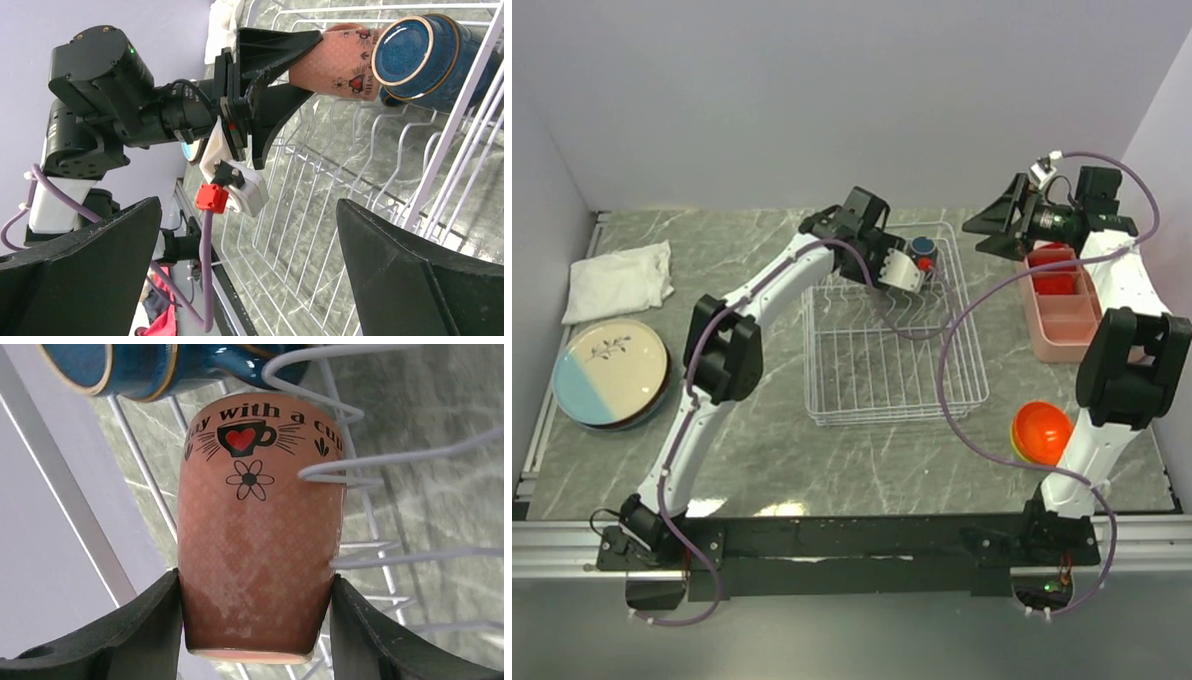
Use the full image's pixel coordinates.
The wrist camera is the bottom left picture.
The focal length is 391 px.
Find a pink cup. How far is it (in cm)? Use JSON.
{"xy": [258, 566], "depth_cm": 12.0}
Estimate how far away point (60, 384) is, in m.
0.311
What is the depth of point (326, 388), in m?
0.192
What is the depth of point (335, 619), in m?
0.134
